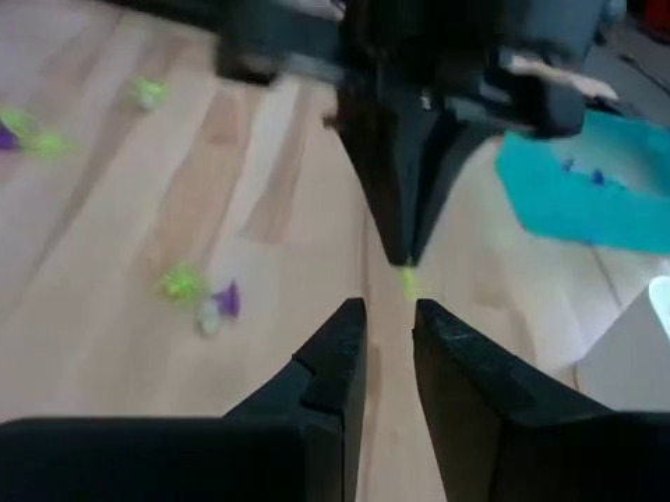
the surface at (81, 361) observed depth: 23 cm.
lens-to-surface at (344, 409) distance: 6 cm.
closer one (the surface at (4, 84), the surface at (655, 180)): The surface at (4, 84).
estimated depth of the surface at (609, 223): 37 cm.
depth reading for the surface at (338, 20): 16 cm.
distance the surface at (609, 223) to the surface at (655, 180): 13 cm.
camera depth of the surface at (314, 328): 27 cm.
